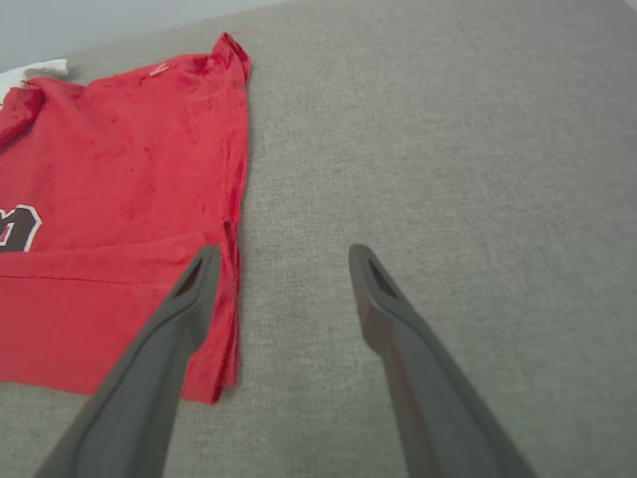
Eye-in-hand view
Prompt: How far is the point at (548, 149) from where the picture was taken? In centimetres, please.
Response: About 19.5 centimetres.

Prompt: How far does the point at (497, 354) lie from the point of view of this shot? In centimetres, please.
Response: About 14.8 centimetres.

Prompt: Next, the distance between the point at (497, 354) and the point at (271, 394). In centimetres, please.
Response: About 10.1 centimetres.

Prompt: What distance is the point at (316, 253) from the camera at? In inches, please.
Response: About 6.7 inches.

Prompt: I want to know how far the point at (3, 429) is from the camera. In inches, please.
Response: About 5.7 inches.

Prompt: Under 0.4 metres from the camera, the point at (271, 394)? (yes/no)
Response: Yes.

